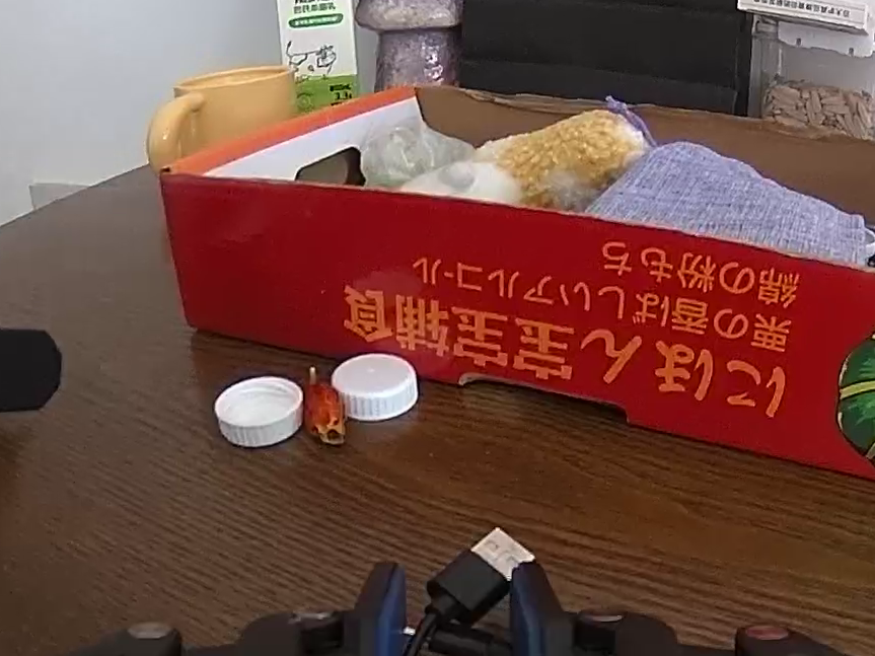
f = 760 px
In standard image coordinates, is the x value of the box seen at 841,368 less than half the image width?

no

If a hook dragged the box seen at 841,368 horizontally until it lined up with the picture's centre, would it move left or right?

left

